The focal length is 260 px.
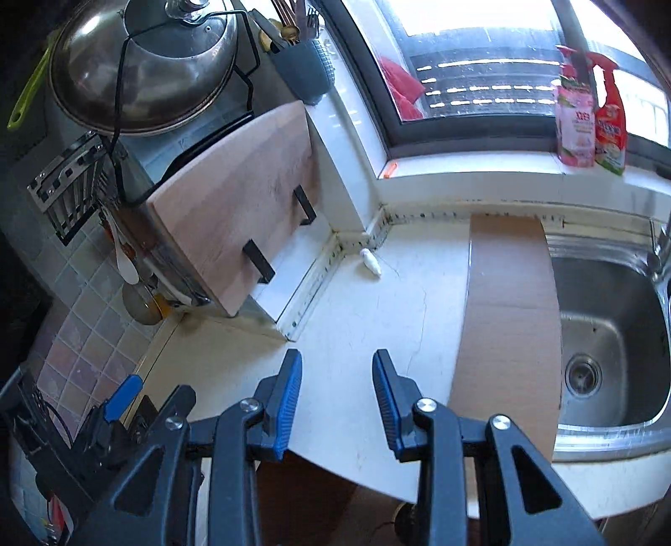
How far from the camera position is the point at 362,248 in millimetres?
593

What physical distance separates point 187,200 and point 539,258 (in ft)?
1.807

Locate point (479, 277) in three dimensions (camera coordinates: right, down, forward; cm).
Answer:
(25.0, -2.0, 39.9)

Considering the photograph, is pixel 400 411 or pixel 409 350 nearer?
pixel 400 411

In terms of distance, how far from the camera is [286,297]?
51.1cm

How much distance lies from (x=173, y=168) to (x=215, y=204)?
7.5 centimetres

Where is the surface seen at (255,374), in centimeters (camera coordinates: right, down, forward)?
(-16.3, 17.1, 48.3)

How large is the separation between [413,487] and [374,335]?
0.844ft

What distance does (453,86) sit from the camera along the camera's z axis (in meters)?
0.904

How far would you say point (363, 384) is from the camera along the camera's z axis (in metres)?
0.380

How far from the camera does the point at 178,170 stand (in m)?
0.241

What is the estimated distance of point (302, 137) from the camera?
38.8 centimetres

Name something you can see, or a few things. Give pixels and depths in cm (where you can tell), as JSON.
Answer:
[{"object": "steel sink", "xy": [612, 336]}, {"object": "brown board", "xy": [508, 315], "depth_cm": 33.3}]

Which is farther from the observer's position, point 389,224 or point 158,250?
point 389,224

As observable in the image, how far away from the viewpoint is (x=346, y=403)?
369mm

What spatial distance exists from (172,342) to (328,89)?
2.701ft

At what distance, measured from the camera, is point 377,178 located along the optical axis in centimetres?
56.4

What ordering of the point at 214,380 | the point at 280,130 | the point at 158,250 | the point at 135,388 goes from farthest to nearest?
the point at 214,380
the point at 158,250
the point at 280,130
the point at 135,388
